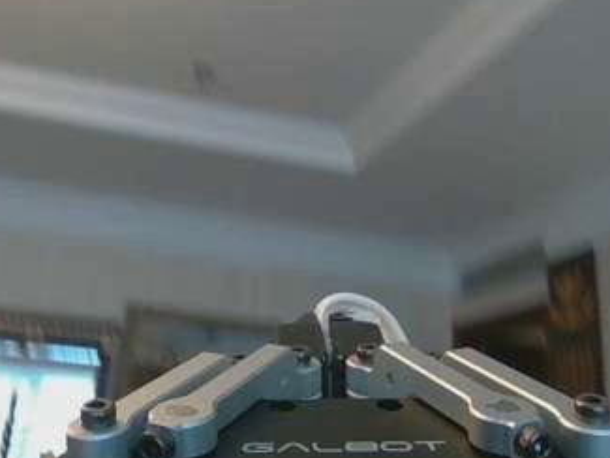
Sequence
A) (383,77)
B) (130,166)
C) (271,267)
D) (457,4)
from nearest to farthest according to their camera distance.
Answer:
1. (457,4)
2. (383,77)
3. (130,166)
4. (271,267)

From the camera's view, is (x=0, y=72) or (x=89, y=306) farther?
(x=89, y=306)

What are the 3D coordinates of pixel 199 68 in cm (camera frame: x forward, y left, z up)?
(255.6, 37.0, 56.6)

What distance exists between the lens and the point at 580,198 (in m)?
3.17

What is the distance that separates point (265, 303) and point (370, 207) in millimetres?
752

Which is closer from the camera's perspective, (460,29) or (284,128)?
(460,29)

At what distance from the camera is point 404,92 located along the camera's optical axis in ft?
8.41

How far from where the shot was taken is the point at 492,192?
3.28 m

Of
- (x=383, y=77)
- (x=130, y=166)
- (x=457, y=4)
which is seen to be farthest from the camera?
(x=130, y=166)

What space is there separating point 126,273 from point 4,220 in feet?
2.08

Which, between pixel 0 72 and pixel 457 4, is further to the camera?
pixel 0 72

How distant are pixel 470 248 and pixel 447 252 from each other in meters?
0.21

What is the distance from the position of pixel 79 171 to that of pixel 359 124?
1310 mm

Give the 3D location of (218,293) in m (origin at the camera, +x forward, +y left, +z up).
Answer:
(3.756, 0.437, -0.320)

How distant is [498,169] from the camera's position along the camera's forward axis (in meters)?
3.02

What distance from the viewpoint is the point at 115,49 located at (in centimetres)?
245.1

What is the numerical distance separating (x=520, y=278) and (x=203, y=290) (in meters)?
1.54

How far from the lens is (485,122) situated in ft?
8.51

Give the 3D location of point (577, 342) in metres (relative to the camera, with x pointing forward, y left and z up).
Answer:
(3.093, -1.106, -0.456)

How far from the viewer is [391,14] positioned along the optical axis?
85.84 inches

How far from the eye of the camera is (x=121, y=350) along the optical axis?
3529mm

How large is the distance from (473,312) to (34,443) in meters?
2.22

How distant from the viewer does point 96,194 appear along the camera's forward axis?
3.61m
